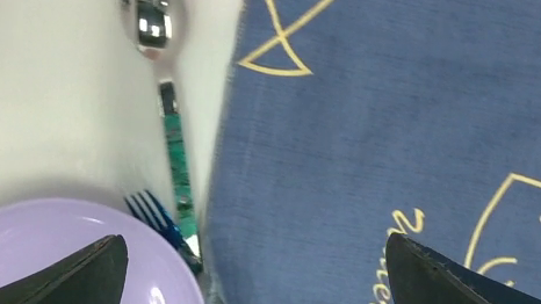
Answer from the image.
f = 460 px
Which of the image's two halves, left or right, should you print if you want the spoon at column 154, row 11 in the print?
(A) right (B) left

B

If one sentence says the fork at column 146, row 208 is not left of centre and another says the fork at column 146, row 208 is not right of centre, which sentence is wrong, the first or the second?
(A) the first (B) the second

A

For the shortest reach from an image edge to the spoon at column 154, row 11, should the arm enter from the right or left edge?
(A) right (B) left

B

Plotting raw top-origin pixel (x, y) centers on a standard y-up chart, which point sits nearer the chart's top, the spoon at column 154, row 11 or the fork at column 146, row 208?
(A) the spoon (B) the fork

B

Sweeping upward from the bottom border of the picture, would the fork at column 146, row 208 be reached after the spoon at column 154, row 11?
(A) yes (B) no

B

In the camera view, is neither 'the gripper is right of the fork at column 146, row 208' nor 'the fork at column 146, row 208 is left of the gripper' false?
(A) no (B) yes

B

